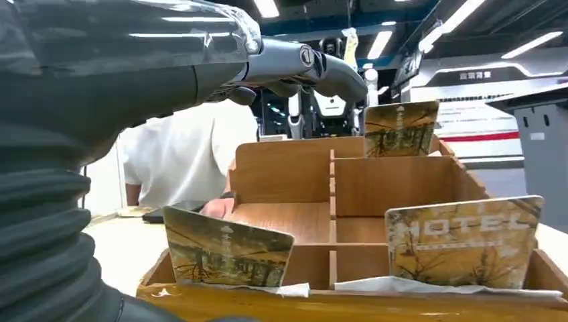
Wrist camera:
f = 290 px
deeper object, pixel 260,155 vs pixel 378,164: pixel 260,155
viewer distance to pixel 267,148: 28.6 cm
pixel 421,170 depth value: 23.9 cm
pixel 332,143 observed depth: 27.6 cm
measured depth of pixel 325,145: 27.8 cm
Distance (pixel 260,155, pixel 267,148): 1.1 cm
straight-line distance pixel 421,170 to pixel 325,145: 8.6 cm
